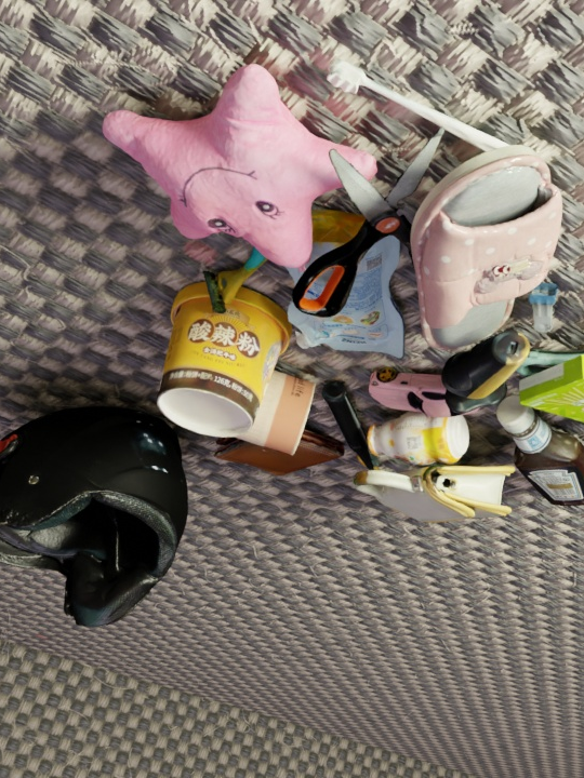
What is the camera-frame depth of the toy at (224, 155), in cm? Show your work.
Edges: (111, 111), (303, 267)
Real span across the view ≈ 18.5 cm
Span in pixels = √((303 - 111)² + (267 - 111)²) = 247 px
Focal length ≈ 990 px
Depth = focal length · real span / span in pixels = 990 · 18.5 / 247 = 74.1 cm
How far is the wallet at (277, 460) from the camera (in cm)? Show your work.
Edges: (221, 459), (342, 444)
Real span across the view ≈ 14.7 cm
Span in pixels = √((342 - 221)² + (459 - 444)²) = 122 px
Depth = focal length · real span / span in pixels = 990 · 14.7 / 122 = 119.3 cm
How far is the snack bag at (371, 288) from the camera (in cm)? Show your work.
Edges: (342, 211), (342, 351)
Real span across the view ≈ 12.6 cm
Span in pixels = 351 - 211 = 140 px
Depth = focal length · real span / span in pixels = 990 · 12.6 / 140 = 89.1 cm
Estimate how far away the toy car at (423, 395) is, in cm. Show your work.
Edges: (368, 389), (478, 404)
Real span across the view ≈ 11.6 cm
Span in pixels = √((478 - 368)² + (404 - 389)²) = 111 px
Depth = focal length · real span / span in pixels = 990 · 11.6 / 111 = 103.5 cm
